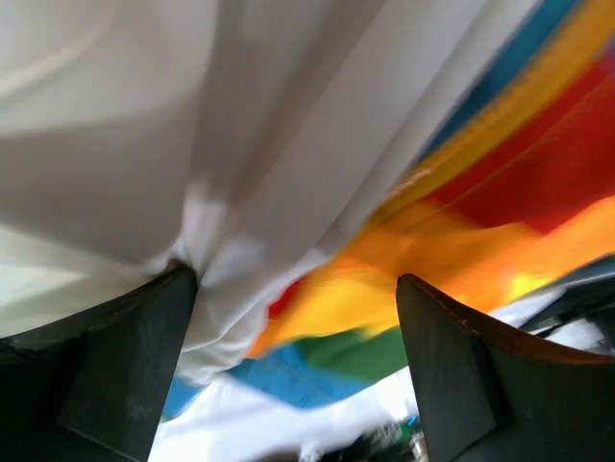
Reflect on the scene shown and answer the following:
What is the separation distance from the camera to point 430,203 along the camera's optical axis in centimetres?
14.1

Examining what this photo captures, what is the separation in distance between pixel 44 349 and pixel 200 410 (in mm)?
251

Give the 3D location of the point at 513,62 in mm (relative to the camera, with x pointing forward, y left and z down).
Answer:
(108, -59, -50)

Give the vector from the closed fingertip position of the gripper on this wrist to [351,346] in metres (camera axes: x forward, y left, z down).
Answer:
(0.074, -0.032, 0.050)

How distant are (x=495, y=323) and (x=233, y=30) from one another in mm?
93

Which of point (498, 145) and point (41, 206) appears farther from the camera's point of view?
point (498, 145)

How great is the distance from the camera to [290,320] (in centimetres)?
16.5

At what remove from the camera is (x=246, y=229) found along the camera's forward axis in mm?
120

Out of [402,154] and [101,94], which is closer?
[101,94]

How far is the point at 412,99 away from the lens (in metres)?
0.107

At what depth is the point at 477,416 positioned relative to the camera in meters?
0.078

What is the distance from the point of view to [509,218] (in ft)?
0.495

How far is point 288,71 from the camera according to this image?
9.6 centimetres

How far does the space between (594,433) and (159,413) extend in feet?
0.373

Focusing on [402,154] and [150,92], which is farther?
[402,154]

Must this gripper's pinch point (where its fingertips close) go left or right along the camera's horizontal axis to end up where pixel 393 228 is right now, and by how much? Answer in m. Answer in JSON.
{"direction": "right", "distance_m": 0.039}

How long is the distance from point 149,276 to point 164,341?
2.2cm

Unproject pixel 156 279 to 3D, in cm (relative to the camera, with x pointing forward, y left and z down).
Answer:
(12.8, 5.2, 1.5)

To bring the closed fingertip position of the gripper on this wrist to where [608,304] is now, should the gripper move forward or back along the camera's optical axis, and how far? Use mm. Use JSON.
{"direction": "forward", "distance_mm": 204}

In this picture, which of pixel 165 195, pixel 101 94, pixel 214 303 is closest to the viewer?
pixel 101 94

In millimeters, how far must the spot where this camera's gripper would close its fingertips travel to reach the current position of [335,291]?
22

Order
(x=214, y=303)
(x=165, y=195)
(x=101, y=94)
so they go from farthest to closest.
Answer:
(x=214, y=303), (x=165, y=195), (x=101, y=94)

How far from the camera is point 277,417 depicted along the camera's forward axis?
0.385 metres

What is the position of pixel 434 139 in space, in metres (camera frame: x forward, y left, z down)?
(0.121, -0.041, -0.031)

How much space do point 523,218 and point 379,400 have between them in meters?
0.400

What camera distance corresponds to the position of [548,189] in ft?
0.480

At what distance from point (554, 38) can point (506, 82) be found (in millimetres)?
16
